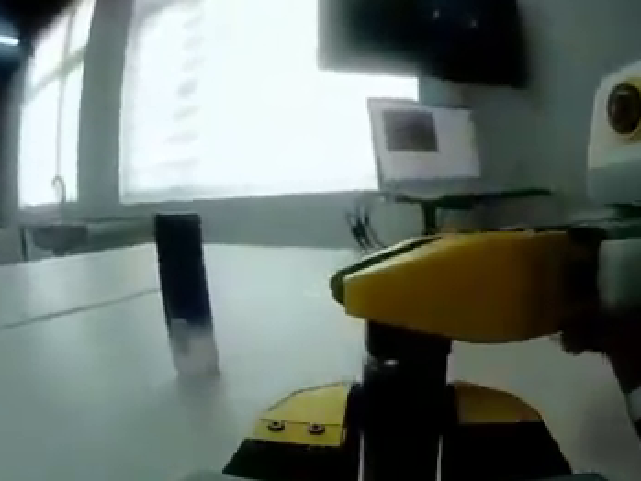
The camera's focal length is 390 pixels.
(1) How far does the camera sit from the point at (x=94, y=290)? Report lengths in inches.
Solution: 22 inches
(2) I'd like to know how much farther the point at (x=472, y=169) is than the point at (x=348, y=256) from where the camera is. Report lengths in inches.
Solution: 10 inches
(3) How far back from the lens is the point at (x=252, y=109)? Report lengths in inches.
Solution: 62 inches
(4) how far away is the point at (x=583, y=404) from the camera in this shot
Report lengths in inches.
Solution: 7 inches
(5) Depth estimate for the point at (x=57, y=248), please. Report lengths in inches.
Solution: 71 inches
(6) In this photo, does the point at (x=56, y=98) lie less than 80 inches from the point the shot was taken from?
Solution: no
